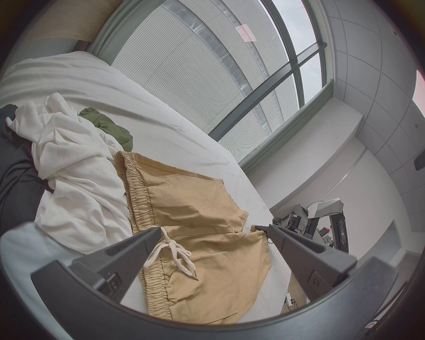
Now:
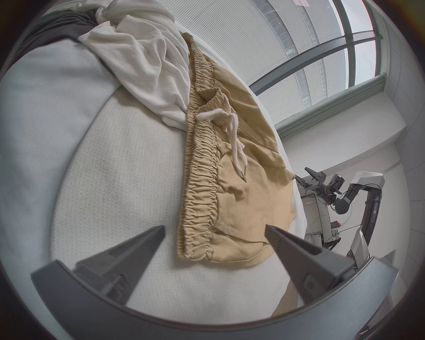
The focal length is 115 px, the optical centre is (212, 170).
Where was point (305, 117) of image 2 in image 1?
[267, 148]
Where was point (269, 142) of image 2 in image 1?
[220, 229]
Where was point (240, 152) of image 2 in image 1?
[187, 262]
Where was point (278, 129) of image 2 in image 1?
[245, 164]
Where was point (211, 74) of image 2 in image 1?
[149, 205]
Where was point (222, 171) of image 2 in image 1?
[171, 290]
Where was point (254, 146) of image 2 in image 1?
[205, 240]
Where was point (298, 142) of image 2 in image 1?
[266, 171]
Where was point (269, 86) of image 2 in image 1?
[229, 129]
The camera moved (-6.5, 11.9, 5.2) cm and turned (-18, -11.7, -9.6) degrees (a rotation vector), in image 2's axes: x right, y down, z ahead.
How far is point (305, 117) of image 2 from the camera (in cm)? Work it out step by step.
Match in image 1: (267, 148)
Lens distortion: too large to triangulate
Depth ≈ 137.1 cm
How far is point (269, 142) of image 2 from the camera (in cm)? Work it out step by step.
Match in image 1: (220, 229)
Lens distortion: too large to triangulate
Depth ≈ 21.8 cm
